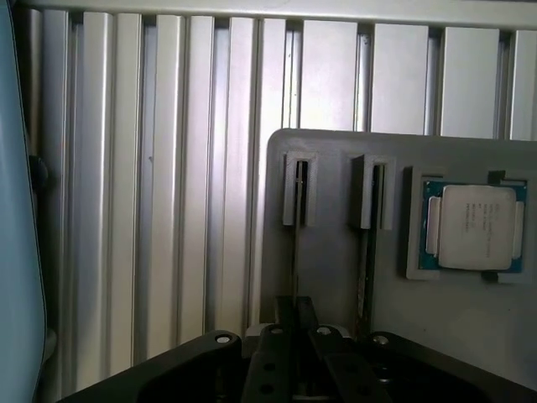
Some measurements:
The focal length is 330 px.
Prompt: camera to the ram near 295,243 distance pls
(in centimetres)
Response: It's about 17.0 cm away.

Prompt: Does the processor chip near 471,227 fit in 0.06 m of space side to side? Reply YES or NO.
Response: YES

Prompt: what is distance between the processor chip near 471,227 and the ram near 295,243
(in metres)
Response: Looks like 0.088 m.

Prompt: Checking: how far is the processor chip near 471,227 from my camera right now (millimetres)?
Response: About 163 mm.

